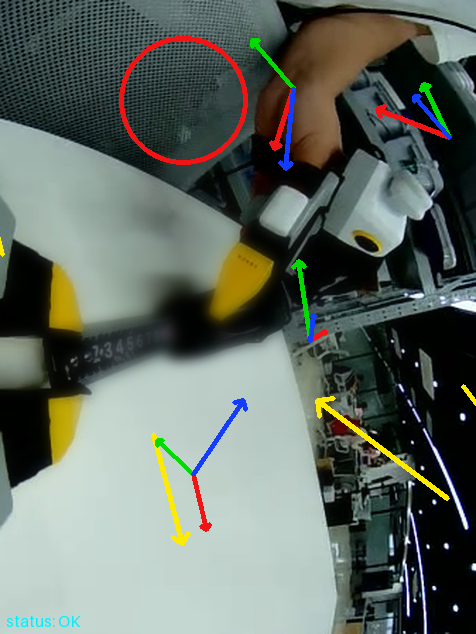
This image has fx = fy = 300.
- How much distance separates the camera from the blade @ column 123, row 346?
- Approx. 146mm.
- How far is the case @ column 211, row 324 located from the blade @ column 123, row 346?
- Approx. 67mm.
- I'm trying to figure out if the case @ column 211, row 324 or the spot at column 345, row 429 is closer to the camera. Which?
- The case @ column 211, row 324.
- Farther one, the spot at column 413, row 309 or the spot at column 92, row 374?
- The spot at column 413, row 309.
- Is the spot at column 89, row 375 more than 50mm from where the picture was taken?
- Yes.
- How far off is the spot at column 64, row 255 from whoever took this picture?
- Approx. 142mm.
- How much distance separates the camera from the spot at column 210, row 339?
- Approx. 196mm.
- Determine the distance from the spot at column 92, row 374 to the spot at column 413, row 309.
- Approx. 1045mm.
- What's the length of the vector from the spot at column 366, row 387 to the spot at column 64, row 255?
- Approx. 6272mm.
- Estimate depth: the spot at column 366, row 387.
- Approx. 5604mm.
